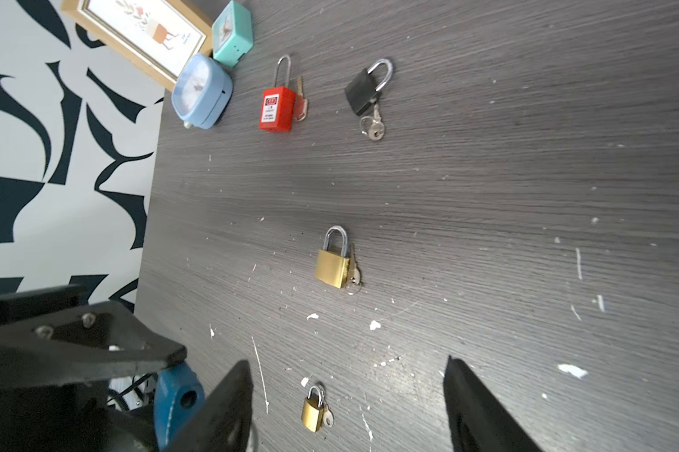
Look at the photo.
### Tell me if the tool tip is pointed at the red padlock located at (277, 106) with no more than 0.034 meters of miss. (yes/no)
No

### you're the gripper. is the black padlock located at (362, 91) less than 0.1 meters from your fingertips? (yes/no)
No

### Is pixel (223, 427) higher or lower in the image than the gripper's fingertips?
Lower

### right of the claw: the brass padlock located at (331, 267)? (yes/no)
No

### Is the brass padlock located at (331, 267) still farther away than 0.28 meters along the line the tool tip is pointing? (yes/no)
No

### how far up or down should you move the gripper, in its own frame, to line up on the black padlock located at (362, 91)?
0.047 meters up

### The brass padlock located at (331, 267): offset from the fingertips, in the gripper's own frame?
0.015 meters left, 0.093 meters down and 0.167 meters forward

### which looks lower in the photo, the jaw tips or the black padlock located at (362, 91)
The jaw tips

